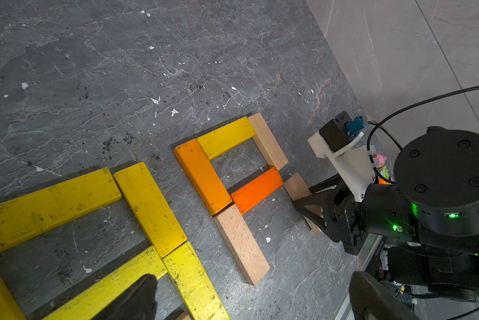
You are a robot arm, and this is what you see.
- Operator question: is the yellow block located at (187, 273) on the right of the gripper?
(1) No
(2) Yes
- 1
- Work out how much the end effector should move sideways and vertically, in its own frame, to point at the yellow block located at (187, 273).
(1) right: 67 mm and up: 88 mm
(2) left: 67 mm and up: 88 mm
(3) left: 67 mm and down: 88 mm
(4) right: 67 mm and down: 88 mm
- 3
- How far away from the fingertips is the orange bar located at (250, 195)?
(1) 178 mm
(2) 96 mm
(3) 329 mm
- 1
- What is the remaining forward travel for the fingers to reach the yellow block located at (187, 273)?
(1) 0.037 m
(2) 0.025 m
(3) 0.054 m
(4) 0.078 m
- 4
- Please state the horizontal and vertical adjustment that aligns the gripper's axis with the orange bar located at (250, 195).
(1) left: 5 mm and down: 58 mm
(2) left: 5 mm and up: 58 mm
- 1
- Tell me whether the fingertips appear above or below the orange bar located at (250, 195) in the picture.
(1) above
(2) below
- 2
